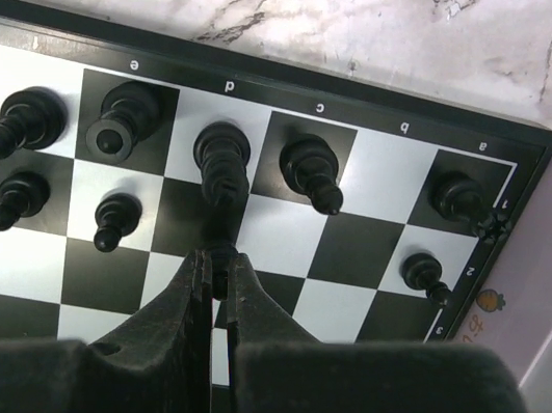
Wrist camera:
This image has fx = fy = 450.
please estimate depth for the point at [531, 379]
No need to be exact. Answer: 25 cm.
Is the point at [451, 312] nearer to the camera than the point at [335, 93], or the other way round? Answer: The point at [335, 93].
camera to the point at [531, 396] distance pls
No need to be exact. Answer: 26 cm.
